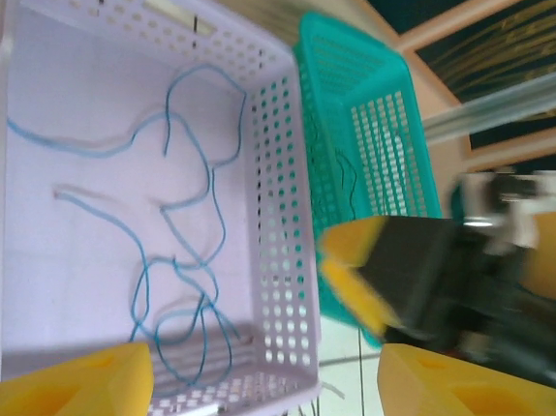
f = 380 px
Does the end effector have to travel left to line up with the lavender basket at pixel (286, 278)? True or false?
False

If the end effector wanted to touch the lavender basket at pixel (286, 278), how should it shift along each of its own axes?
Right 2.3 cm / down 14.4 cm / forward 24.4 cm

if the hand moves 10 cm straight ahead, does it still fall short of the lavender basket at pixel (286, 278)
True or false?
True

